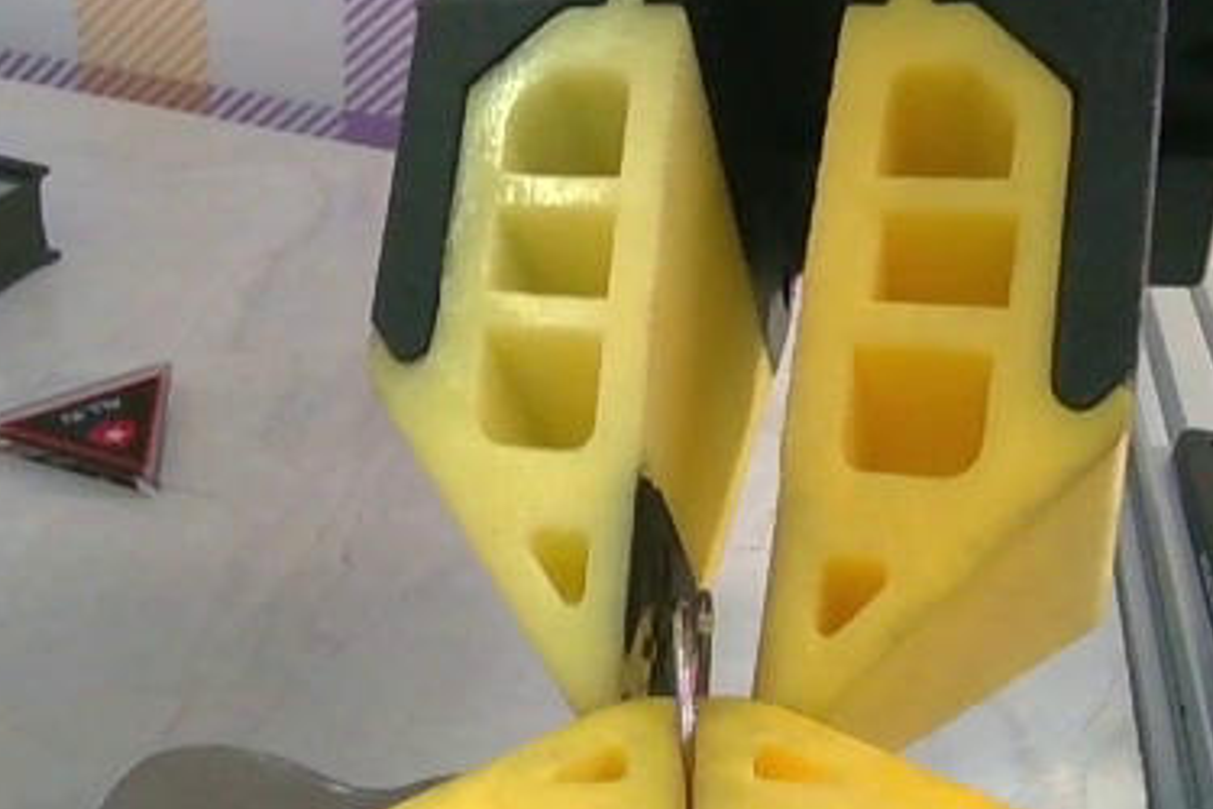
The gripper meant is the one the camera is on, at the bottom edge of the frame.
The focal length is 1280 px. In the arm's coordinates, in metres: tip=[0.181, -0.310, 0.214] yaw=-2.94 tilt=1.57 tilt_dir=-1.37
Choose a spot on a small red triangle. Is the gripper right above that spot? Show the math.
Small red triangle: at (105, 428)
Going straight down, the gripper lands: below the picture
Error right in the picture ≈ -0.178 m
Error up in the picture ≈ 0.298 m
Picture right, in the arm's axes = (cos(yaw), sin(yaw)) = (cos(-2.94), sin(-2.94)) = (-0.980, -0.200)
Picture up, in the arm's axes = (-sin(yaw), cos(yaw)) = (0.200, -0.980)
Move = error right × picture right + error up × picture up = -0.178 × (-0.980, -0.200) + 0.298 × (0.200, -0.980) = (0.234, -0.256) m
Goal = tip + move = (0.181, -0.310) + (0.234, -0.256) = (0.415, -0.566) m
Length of the move = √(0.234² + (-0.256)²) = 0.347 m
Lined up (within 0.02 m)? 0.347 ≥ 0.02, so no
